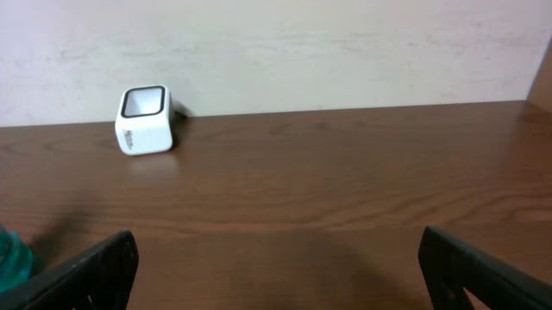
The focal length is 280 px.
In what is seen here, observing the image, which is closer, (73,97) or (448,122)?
(448,122)

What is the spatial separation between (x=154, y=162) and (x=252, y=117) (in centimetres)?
22.0

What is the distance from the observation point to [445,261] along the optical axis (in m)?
0.082

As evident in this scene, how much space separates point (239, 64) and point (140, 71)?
0.201 meters

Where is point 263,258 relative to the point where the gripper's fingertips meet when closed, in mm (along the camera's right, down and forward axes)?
(-10, 72, 189)

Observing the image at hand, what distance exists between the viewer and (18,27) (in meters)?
0.517

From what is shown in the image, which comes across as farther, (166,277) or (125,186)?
(125,186)

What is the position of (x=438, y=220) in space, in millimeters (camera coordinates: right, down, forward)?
(186, 75, 313)

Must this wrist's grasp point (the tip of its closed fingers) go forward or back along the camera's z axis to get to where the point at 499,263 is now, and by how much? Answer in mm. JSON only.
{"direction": "back", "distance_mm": 26}

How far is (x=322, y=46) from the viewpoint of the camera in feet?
1.764

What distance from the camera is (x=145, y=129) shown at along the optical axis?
454 millimetres

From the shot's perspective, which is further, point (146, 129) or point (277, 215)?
point (146, 129)

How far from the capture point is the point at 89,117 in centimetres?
61.2

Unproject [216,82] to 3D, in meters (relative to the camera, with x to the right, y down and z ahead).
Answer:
(-0.116, -0.147, 0.573)

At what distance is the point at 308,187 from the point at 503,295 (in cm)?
31.7

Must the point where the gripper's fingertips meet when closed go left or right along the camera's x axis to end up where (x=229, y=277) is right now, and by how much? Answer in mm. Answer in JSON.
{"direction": "left", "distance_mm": 42}

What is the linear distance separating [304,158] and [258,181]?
0.088m

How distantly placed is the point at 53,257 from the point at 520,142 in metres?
0.665

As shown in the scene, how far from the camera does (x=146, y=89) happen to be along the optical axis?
513mm

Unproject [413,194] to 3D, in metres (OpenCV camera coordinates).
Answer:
(0.178, 0.051, 0.353)

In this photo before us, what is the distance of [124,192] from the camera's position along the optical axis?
15.63 inches

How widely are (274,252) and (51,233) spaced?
27.4cm

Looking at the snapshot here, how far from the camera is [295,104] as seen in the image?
59.8 centimetres

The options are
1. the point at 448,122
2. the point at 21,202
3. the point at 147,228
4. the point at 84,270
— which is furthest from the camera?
the point at 448,122

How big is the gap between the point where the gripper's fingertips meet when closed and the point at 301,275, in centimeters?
19.0

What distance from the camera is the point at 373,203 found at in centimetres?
34.4

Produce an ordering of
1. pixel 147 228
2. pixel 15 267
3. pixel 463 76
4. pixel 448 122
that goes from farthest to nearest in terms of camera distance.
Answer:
pixel 463 76 → pixel 448 122 → pixel 147 228 → pixel 15 267
